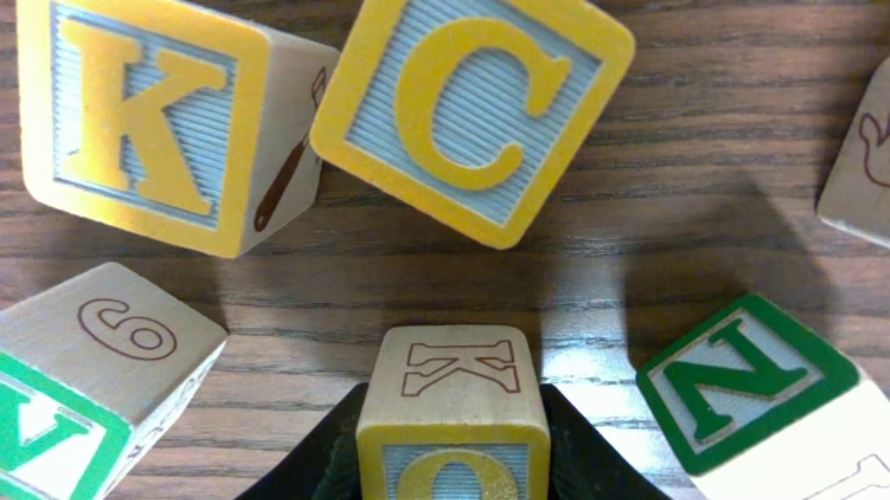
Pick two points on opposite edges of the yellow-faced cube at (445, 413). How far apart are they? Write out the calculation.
Real span ≈ 2.9 cm
Opposite edges: (362, 413), (544, 413)
Span in the image = 544 - 362 = 182 px
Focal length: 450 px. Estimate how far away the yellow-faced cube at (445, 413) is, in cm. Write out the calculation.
Distance = focal length · real span / span in the image = 450 · 2.9 / 182 = 7.2 cm
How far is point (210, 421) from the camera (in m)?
0.110
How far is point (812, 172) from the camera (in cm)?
8.2
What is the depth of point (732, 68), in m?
0.077
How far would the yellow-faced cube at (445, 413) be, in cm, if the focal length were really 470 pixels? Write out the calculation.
Distance = focal length · real span / span in the image = 470 · 2.9 / 182 = 7.5 cm
